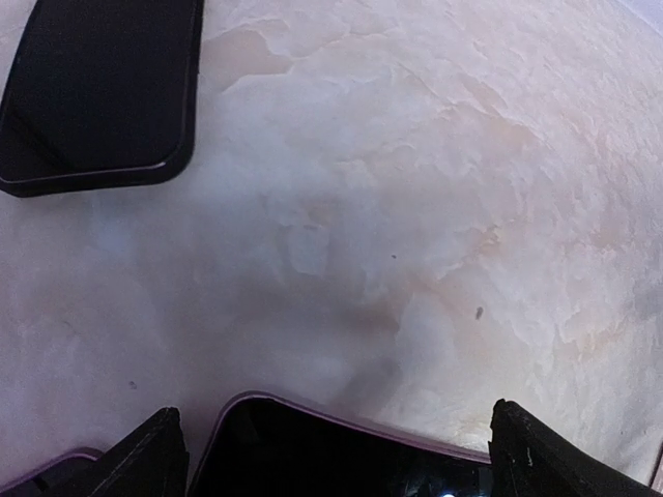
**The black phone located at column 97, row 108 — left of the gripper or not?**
Yes

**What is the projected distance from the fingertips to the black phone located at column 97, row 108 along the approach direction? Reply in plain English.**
Counting only the direction the gripper points, the black phone located at column 97, row 108 is ahead of the jaw tips by 1.7 inches.

